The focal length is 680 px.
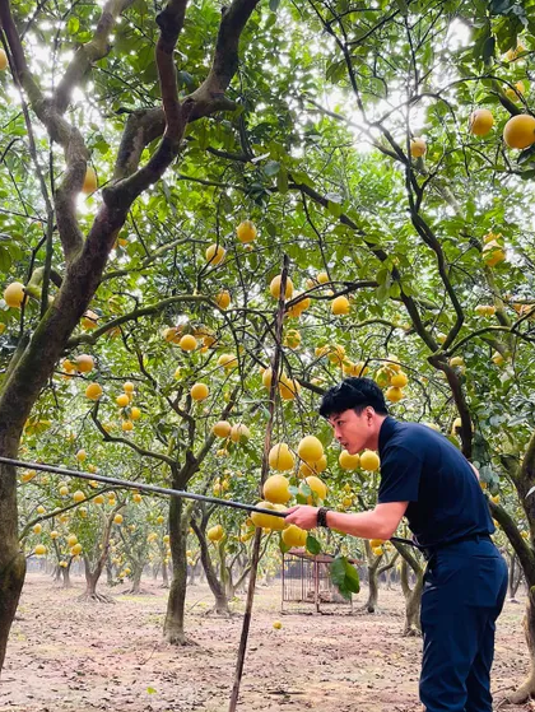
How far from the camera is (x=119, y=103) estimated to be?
431 cm

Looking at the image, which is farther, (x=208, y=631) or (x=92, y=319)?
(x=208, y=631)

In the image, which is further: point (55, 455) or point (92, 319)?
point (55, 455)

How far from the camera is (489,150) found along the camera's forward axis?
5.52m

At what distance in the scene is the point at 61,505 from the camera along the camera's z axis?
11.8 meters

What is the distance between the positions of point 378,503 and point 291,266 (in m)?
1.98

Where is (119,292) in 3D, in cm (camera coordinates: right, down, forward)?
(-118, -50, 546)

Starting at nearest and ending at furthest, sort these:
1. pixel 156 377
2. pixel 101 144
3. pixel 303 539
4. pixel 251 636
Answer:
1. pixel 303 539
2. pixel 101 144
3. pixel 156 377
4. pixel 251 636

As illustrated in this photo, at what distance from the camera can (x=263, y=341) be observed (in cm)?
421

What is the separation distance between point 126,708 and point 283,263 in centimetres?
390

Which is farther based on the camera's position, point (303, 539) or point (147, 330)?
point (147, 330)

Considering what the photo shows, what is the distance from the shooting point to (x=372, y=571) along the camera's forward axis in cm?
1583

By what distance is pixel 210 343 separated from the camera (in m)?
4.48

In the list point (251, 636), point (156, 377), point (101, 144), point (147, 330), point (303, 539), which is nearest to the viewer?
point (303, 539)

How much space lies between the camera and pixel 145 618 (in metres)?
14.9

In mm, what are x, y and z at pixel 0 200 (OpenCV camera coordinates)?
(-2150, -1244, 5552)

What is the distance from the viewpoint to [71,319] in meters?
3.26

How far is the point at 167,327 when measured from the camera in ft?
18.7

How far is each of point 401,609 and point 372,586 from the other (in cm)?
459

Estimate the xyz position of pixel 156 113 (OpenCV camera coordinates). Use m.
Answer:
(-0.55, -1.20, 3.47)

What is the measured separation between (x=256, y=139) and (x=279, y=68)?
1.06m

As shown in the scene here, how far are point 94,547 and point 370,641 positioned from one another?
11.9 m

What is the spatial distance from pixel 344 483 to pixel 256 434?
2.15 meters
